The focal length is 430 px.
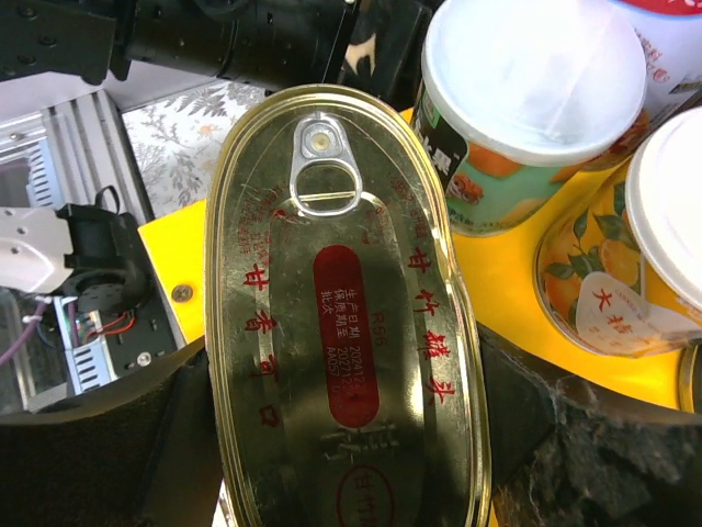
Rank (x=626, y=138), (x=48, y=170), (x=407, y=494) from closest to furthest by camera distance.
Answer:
(x=407, y=494), (x=626, y=138), (x=48, y=170)

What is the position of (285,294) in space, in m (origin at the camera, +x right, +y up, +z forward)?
(-0.019, -0.007, 0.117)

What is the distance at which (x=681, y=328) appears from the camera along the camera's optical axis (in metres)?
0.120

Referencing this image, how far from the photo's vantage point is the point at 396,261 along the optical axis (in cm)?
12.2

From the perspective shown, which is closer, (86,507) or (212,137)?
(86,507)

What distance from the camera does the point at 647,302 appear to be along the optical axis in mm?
123

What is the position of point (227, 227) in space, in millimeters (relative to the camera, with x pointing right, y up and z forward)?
(-34, 11, 115)

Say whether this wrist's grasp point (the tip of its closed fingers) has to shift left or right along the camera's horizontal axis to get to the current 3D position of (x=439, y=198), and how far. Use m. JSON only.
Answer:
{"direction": "right", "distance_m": 0.025}

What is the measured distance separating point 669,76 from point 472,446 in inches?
5.24

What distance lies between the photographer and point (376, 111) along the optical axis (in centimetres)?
12.6

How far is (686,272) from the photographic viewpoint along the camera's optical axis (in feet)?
0.349

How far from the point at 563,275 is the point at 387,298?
78 mm

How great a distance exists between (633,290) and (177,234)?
0.166 metres

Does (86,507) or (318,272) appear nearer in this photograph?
(86,507)

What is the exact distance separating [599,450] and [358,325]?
67mm

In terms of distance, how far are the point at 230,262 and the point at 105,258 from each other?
0.336 metres

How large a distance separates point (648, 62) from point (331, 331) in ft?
0.433

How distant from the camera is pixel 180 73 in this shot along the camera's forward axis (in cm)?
64.1

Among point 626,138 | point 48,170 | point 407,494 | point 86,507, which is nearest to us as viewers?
point 86,507

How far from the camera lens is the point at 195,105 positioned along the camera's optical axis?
2.002ft

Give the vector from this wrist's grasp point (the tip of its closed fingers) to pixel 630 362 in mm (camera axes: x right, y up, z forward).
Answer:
(110, -19, 20)

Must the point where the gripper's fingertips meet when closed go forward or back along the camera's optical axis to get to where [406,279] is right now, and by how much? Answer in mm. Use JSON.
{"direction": "back", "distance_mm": 29}

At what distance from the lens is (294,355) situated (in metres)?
0.113

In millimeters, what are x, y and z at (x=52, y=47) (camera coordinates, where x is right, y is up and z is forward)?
(-128, 93, 179)

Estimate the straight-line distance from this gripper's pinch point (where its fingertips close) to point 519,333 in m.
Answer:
0.070

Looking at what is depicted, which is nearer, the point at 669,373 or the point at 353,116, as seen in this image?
the point at 353,116

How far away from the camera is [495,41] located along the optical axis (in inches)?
5.05
